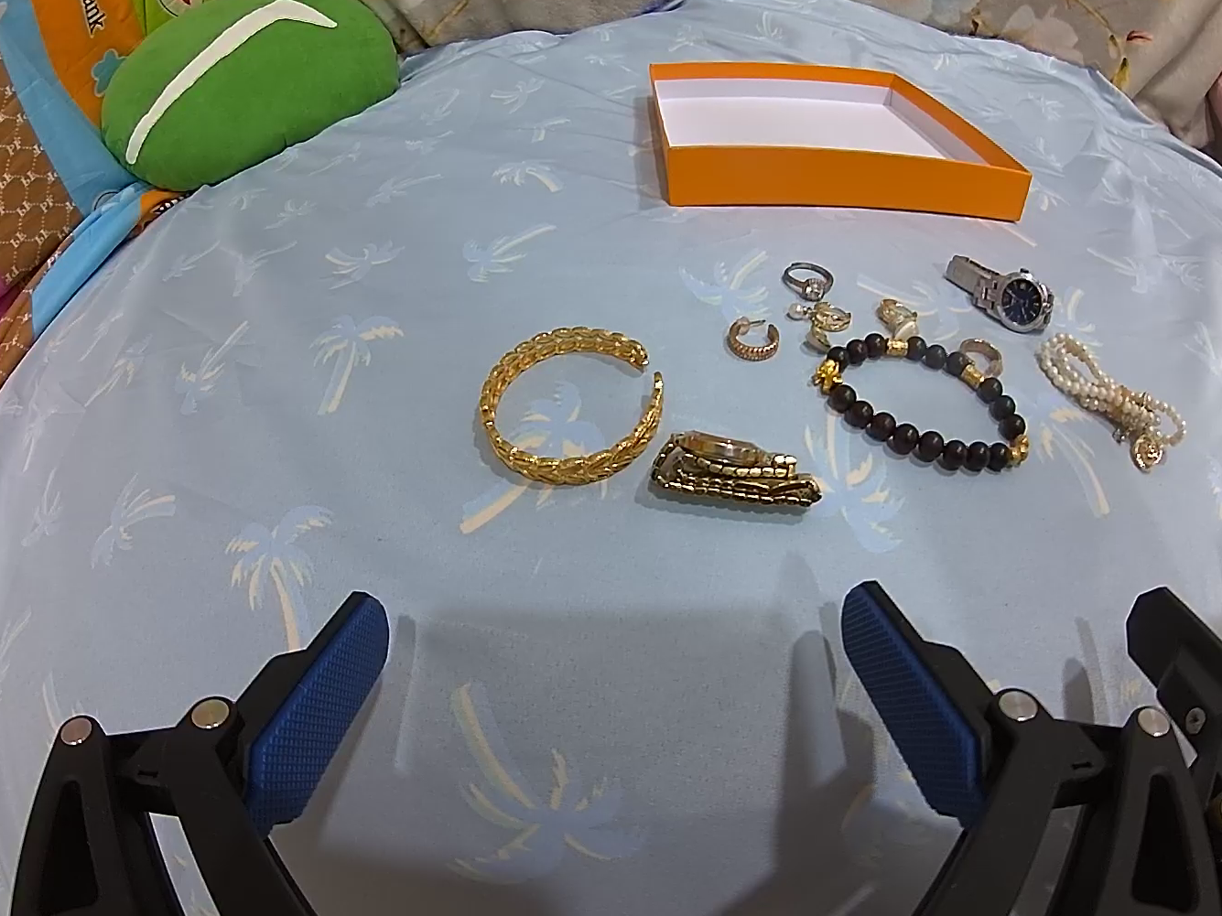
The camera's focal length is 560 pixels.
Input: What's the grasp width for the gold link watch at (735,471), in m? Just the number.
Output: 0.016
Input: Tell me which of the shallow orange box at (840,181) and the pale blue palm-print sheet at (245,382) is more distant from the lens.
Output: shallow orange box
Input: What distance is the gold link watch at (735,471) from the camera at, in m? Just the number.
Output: 0.143
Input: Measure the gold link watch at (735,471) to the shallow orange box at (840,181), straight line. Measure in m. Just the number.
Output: 0.182
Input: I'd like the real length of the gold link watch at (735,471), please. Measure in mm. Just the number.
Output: 43
